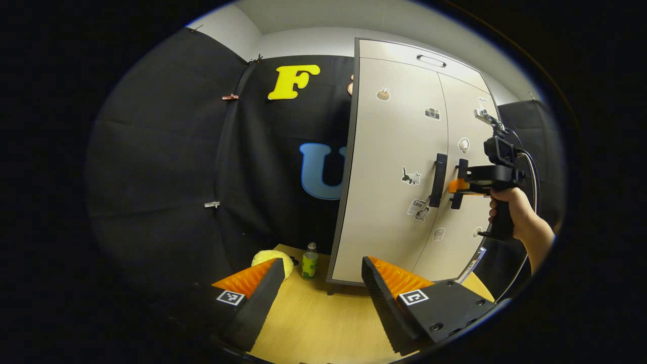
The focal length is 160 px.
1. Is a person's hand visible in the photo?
Yes, it is.
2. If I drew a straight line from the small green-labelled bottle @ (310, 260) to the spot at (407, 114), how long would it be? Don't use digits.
twenty-five inches
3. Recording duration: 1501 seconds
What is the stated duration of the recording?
1501 seconds
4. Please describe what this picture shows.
A fisheye view shows a gripper with orange-lined jaws in front of a light-coloured cabinet with dark handles, beside dark fabric bearing large coloured letters, while a hand holds another device at the right.
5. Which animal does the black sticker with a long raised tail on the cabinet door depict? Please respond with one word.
Cat
